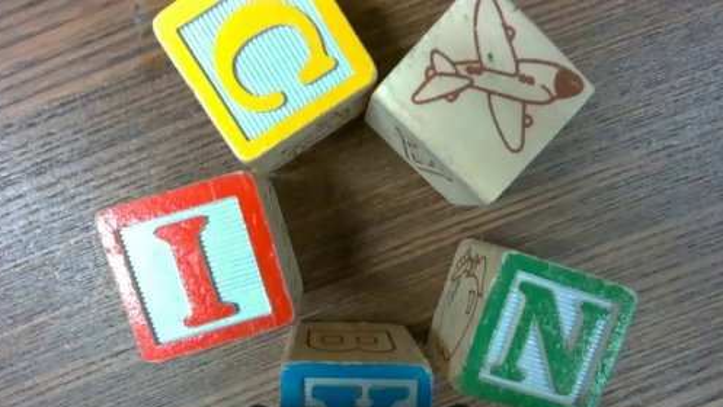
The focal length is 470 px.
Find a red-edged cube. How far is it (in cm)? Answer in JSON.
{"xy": [195, 239], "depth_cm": 8.5}
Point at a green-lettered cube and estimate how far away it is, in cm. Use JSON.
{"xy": [531, 319], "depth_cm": 9.2}
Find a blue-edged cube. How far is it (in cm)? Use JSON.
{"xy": [357, 377], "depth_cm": 8.9}
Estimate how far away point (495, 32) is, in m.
0.084
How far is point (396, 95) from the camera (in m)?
0.084
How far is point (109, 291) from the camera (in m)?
0.115
